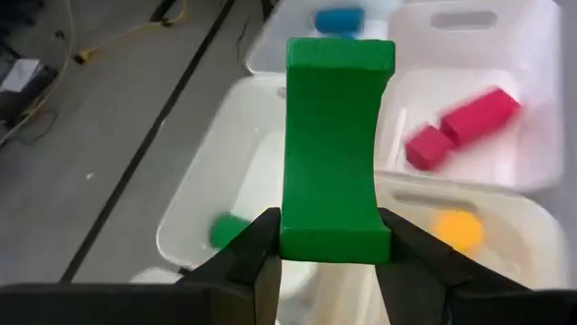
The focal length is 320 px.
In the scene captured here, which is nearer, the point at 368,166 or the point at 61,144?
the point at 368,166

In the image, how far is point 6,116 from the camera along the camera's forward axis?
2329mm

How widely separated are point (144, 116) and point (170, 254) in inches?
74.61

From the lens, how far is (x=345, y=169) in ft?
0.312

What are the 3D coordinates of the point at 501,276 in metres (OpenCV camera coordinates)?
(0.042, 0.022, 0.061)

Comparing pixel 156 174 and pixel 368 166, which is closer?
pixel 368 166

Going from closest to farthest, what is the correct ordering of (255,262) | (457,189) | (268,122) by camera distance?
(255,262) < (457,189) < (268,122)

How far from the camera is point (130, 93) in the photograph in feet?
6.942

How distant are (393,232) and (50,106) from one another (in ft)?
9.555

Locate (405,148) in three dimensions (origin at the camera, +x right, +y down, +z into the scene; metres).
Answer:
(0.109, -0.013, 0.296)

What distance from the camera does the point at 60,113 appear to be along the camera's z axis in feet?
7.381

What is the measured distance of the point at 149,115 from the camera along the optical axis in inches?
76.22

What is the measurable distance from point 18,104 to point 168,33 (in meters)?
1.228

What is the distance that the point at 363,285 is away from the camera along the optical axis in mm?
268

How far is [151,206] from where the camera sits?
155.4 centimetres

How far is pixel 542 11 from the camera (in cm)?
26.9

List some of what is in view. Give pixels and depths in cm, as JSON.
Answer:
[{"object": "green block", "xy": [335, 148], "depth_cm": 9.5}]

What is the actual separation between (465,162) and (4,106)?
3032mm
